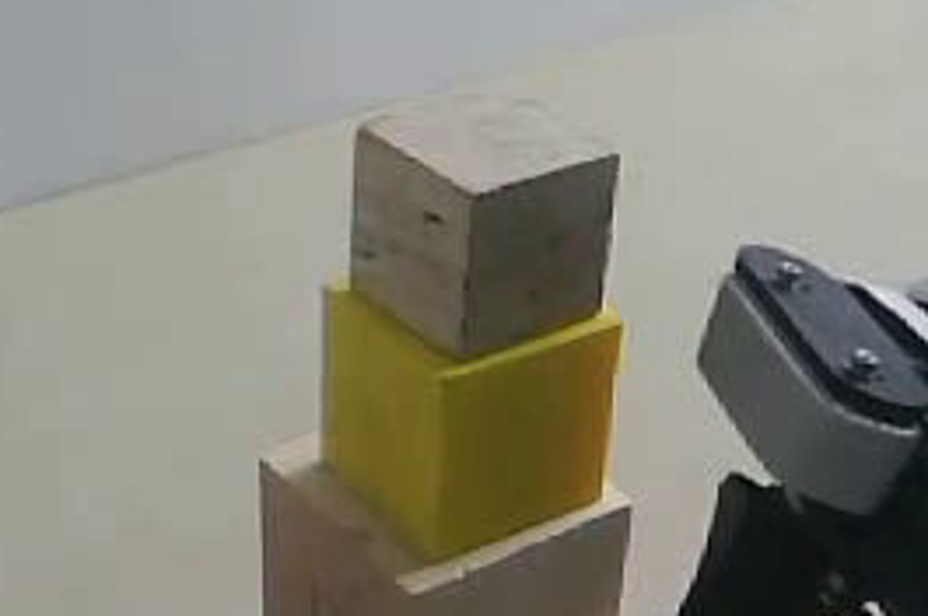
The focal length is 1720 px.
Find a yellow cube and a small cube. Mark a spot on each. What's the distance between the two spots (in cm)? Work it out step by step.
Yellow cube: pixel (471, 453), depth: about 46.0 cm
Small cube: pixel (485, 201), depth: about 42.1 cm
Gap across the image: about 6.1 cm
Depth gap = 46.0 - 42.1 = 3.9 cm
Distance = sqrt(gap across the image^2 + depth gap^2) = sqrt(6.1^2 + 3.9^2) = 7.2 cm
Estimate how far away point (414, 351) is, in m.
0.452
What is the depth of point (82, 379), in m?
0.693
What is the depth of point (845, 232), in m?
0.809
